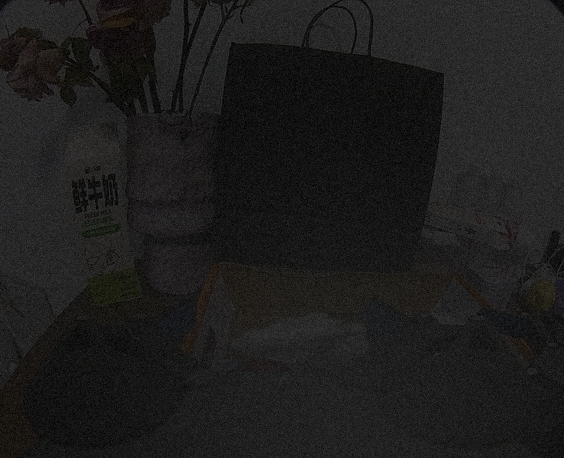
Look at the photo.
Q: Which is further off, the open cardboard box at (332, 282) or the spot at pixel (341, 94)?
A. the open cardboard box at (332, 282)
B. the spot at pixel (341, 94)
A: A.
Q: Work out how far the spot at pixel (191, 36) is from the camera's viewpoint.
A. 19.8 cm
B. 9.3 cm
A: A.
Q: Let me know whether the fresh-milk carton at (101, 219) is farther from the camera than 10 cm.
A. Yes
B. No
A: A.
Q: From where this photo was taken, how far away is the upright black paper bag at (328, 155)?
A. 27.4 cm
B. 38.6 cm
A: A.
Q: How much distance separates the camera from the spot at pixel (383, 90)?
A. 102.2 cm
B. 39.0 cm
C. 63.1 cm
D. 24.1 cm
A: D.
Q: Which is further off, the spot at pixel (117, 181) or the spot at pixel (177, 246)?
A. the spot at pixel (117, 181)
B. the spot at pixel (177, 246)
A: B.
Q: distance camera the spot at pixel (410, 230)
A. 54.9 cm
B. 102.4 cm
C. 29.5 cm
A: C.
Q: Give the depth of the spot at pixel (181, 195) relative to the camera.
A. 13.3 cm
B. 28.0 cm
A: B.
